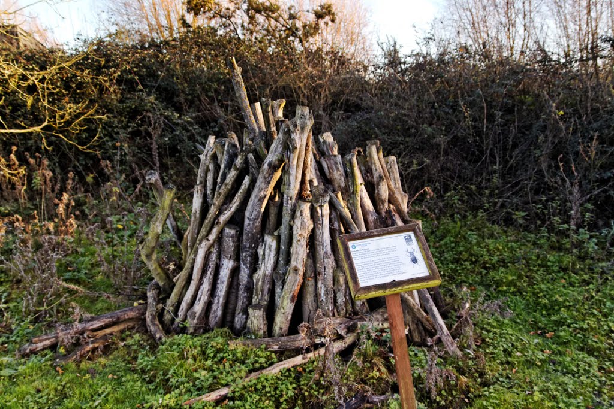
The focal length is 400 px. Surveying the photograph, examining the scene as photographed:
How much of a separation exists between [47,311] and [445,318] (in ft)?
13.5

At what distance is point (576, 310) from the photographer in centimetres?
423

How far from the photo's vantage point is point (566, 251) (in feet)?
17.9

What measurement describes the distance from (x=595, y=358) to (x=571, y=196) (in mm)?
3181

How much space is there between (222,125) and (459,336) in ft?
21.2

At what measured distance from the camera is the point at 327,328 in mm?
3006

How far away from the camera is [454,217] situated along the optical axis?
22.1ft

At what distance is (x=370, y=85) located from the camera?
8.12 metres

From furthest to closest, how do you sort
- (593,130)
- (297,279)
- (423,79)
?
(423,79)
(593,130)
(297,279)

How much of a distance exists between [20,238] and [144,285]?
2170 mm

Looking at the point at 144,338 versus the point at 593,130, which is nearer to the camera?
the point at 144,338

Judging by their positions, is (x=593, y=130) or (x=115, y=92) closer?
(x=593, y=130)

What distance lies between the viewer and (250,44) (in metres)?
8.63

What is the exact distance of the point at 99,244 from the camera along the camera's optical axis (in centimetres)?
512

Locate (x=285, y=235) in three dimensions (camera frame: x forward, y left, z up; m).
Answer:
(3.58, 0.19, -0.28)

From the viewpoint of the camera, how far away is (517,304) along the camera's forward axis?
175 inches

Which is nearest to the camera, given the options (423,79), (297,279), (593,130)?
(297,279)

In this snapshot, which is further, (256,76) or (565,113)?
(256,76)

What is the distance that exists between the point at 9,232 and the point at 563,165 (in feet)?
28.0

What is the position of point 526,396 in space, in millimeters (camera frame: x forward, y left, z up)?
(3049, -1667, -1459)

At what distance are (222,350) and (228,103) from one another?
20.5ft

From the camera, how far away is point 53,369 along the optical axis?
3.42 metres

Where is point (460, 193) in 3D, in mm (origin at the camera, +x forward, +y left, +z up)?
(6941, -2663, 197)
